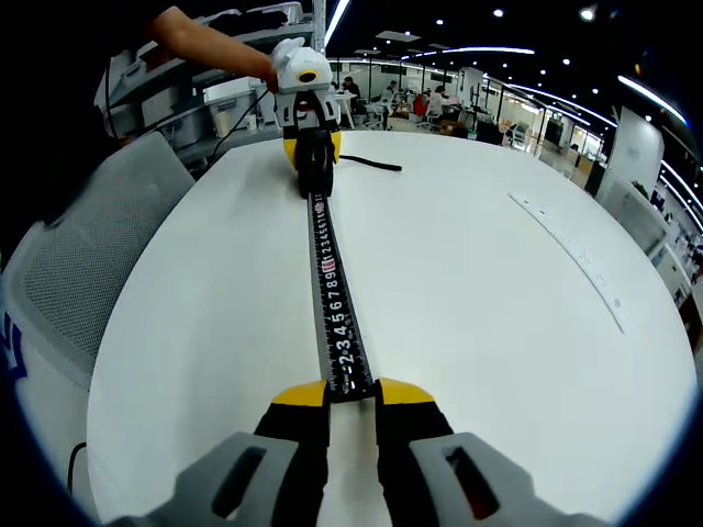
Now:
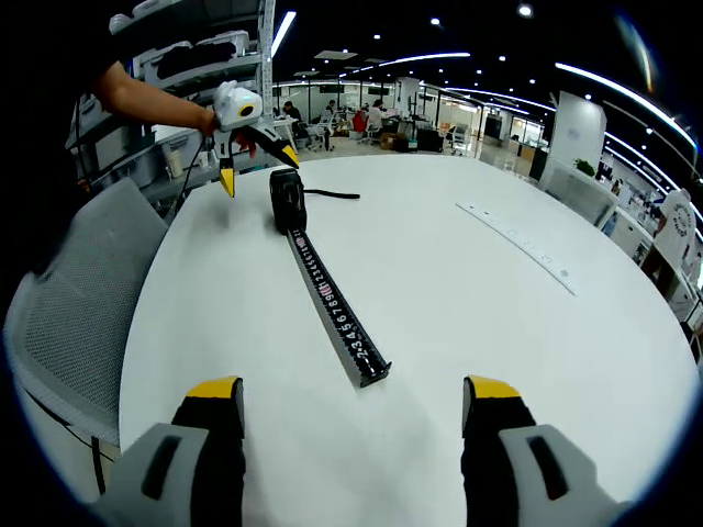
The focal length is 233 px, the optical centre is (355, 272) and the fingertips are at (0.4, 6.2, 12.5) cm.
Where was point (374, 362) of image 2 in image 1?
[358, 374]
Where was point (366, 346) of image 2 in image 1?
[354, 350]
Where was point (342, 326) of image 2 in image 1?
[333, 316]
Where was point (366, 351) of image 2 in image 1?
[352, 357]
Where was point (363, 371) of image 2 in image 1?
[338, 384]
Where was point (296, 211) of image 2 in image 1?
[321, 173]
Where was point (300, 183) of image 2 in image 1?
[329, 144]
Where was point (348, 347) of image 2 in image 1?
[331, 346]
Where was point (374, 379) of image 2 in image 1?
[349, 397]
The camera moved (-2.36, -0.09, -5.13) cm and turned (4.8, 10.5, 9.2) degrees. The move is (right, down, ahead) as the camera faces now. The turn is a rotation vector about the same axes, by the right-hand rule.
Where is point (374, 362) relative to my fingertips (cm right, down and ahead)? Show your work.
In image 1: (358, 374)
Lens distortion: small
Without the rotation = (358, 374) rotated by (-4.8, -10.5, -9.2) degrees = (333, 401)
Shift in x = 333 - 374 = -41 px
Pixels from centre = 333 - 355 = -22 px
Depth = (focal length × move right - pixels from centre × move ahead) / shift = (233 × (-2.36) - (-22) × (-5.13)) / (-41) = (-549.88 - 112.86) / (-41) = -662.74 / (-41) = 16.2 cm
Right of the camera ≈ 1.3 cm
Down from the camera ≈ 6.6 cm
Offset = (right, down, depth) - fingertips = (1.3, 6.6, 16.2) - (0.4, 6.2, 12.5) = (0.9, 0.4, 3.7) cm
If I closed now, would that point be between the fingertips? no
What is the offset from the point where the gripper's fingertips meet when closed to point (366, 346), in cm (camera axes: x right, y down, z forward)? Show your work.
In image 1: (354, 350)
Lens distortion: small
Without the rotation = (354, 350) rotated by (-4.8, -10.5, -9.2) degrees = (325, 376)
Shift in x = 325 - 366 = -41 px
Pixels from centre = 325 - 355 = -30 px
Depth = (focal length × move right - pixels from centre × move ahead) / shift = (233 × (-2.36) - (-30) × (-5.13)) / (-41) = (-549.88 - 153.9) / (-41) = -703.78 / (-41) = 17.2 cm
Right of the camera ≈ 0.8 cm
Down from the camera ≈ 5.7 cm
Offset = (right, down, depth) - fingertips = (0.8, 5.7, 17.2) - (0.4, 6.2, 12.5) = (0.4, -0.5, 4.7) cm
If I closed now, would that point be between the fingertips? no
